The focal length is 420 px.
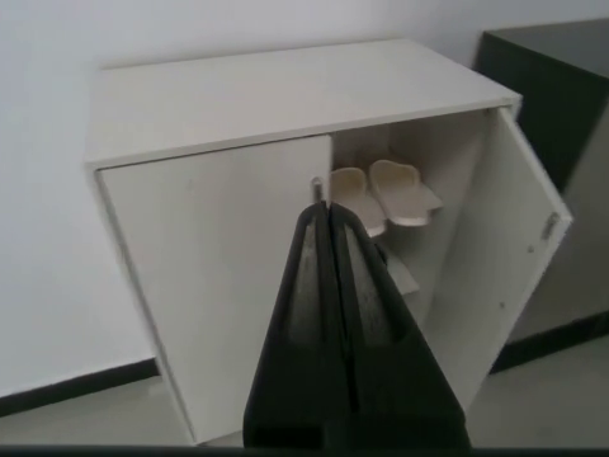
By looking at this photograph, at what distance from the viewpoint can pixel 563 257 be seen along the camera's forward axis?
0.772 meters

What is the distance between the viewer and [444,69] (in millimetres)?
580

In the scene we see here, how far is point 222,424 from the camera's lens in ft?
2.475

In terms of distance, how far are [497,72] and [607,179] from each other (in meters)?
0.254

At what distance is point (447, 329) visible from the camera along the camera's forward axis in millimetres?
773

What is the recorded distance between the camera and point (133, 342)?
93.2 centimetres

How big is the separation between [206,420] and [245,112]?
0.552 m

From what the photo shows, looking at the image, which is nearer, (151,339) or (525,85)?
(151,339)

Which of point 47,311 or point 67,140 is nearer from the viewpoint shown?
point 67,140

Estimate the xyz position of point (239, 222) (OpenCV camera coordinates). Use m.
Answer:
(-0.076, -0.007, 0.471)

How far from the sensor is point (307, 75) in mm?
554

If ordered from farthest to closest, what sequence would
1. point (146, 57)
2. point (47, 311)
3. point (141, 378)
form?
point (141, 378), point (47, 311), point (146, 57)

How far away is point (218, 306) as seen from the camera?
0.543 m

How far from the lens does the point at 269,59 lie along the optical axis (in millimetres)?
612

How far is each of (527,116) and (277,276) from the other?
1.667 feet

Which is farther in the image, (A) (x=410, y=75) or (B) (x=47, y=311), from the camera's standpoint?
(B) (x=47, y=311)

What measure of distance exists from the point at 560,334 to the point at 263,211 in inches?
39.58

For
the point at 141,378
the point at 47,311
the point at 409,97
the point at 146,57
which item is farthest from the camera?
the point at 141,378

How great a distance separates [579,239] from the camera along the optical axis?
29.56 inches

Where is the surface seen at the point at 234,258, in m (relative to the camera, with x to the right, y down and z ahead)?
(-0.087, 0.036, 0.500)

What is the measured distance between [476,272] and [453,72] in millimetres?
301

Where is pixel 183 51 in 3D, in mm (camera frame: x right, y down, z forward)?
(-181, -263, 609)

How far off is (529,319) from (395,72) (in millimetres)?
608
